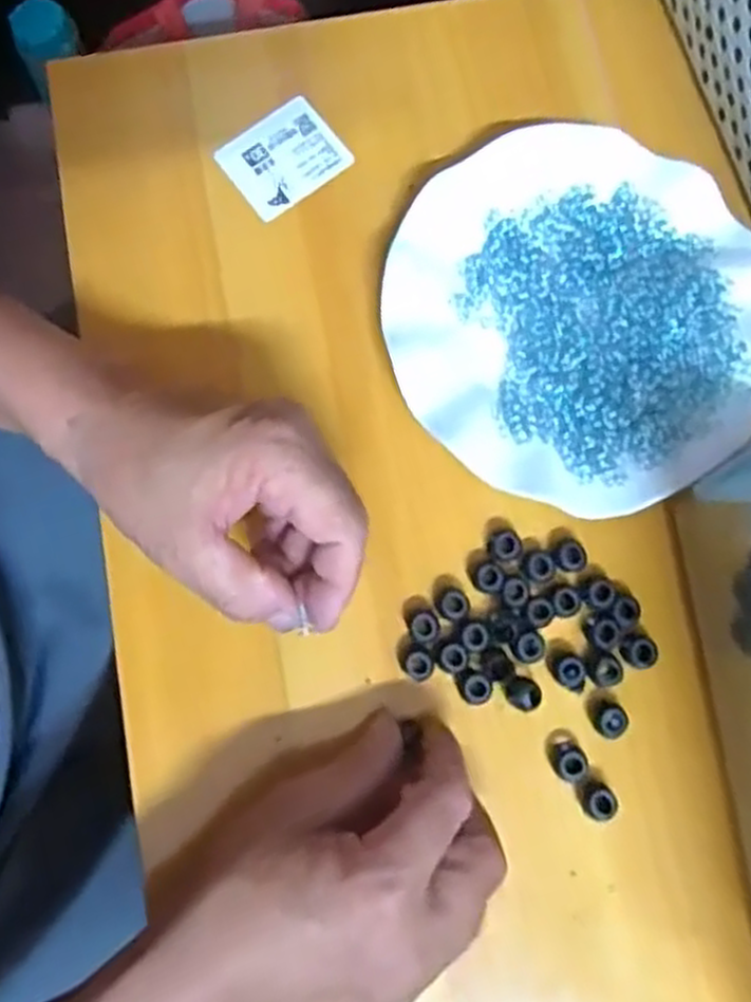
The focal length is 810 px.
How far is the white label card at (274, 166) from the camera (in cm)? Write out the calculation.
Opposite edges: (237, 190), (329, 126)
Actual size ≈ 6.0 cm
Size in pixels = √((329 - 237)² + (190 - 126)²) = 112 px
Distance from the camera = focal length × actual size / size in pixels = 810 × 6.0 / 112 = 43.4 cm
